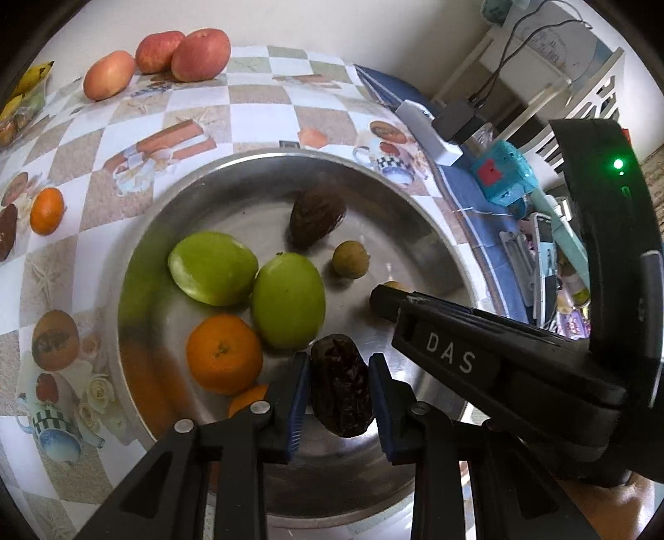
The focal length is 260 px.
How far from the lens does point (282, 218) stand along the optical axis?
0.174m

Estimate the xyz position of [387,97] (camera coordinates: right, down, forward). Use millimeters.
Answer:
(86, -326, 330)

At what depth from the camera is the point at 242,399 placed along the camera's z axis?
0.352ft

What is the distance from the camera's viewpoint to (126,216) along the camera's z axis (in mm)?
128

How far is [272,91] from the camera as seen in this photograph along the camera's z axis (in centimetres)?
21.5

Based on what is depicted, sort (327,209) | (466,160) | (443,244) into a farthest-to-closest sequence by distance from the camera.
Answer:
(466,160) → (443,244) → (327,209)

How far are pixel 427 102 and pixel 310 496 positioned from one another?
25.04 inches

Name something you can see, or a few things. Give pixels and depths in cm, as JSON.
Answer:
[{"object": "date", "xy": [342, 386], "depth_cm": 11.0}]

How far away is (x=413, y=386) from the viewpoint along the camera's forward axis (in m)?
0.168

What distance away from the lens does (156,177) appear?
0.472 ft

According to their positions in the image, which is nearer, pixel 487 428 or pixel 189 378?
pixel 487 428

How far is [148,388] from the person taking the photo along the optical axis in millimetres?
92

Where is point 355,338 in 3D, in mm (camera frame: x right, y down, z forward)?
(13, 30, 165)

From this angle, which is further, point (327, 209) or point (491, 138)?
point (491, 138)

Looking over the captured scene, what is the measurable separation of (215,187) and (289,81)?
245 mm

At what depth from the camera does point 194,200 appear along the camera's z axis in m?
0.130

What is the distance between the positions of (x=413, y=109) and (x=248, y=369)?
0.382 m

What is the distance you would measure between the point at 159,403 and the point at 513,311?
33.3 cm
